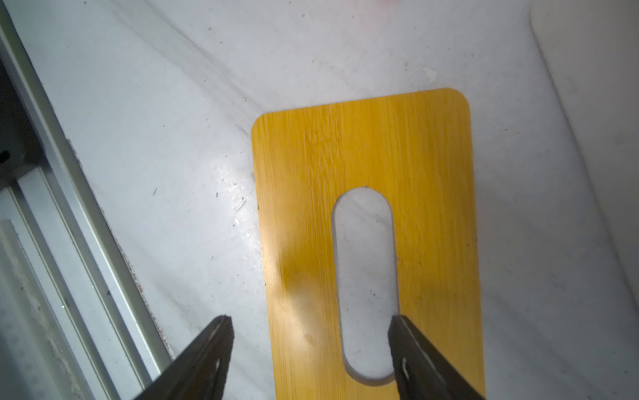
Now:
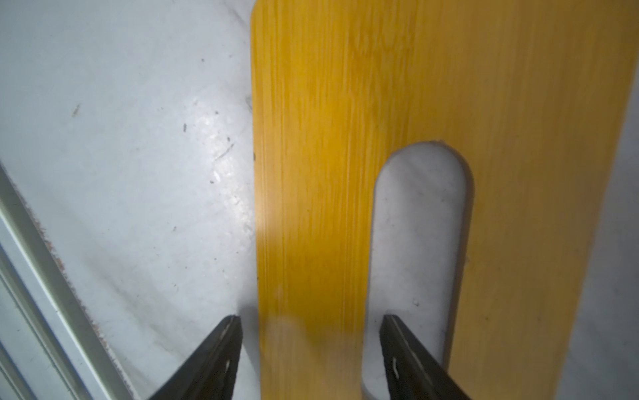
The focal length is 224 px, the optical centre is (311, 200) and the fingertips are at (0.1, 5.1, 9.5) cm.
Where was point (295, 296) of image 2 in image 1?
[290, 295]
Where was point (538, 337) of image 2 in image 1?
[459, 309]
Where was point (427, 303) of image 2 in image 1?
[380, 292]
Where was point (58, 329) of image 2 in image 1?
[135, 337]
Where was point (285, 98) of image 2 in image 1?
[273, 172]
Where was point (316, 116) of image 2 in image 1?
[291, 180]
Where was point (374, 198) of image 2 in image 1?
[333, 225]
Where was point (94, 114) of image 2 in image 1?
[164, 192]
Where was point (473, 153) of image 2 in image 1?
[387, 191]
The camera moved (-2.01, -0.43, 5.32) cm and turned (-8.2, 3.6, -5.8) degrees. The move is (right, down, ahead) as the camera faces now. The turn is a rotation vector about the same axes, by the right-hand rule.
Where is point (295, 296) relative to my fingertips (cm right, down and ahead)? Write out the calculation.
In image 1: (290, 295)
Lens distortion: small, but non-square pixels can throw off triangulation
Depth by eye: about 9.4 cm
Right of the camera: about -0.6 cm
Down from the camera: about 3.8 cm
From the fingertips = (right, down, depth) - fingertips = (-0.6, 3.8, 9.4) - (0.1, 5.1, 9.5) = (-0.7, -1.3, -0.1) cm
Is that point where the fingertips would close? maybe
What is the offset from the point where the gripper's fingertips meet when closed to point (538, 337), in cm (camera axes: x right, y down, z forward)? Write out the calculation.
In image 1: (459, 309)
Lens distortion: small
Corrected for the turn = (459, 309) rotated by (8.2, -3.6, 5.8) degrees = (423, 281)
Disparity in x = 423 - 538 = -115 px
Pixels from centre = 423 - 311 = 112 px
Depth = (focal length * move right - pixels from centre * move ahead) / disparity = (224 * (-2.01) - 112 * 5.32) / (-115) = (-450.24 - 595.84) / (-115) = -1046.08 / (-115) = 9.1 cm
Right of the camera: about 9.3 cm
Down from the camera: about 5.3 cm
From the fingertips = (right, down, depth) - fingertips = (9.3, 5.3, 9.1) - (0.1, 5.1, 9.5) = (9.2, 0.2, -0.4) cm
Is that point where the fingertips would close? no
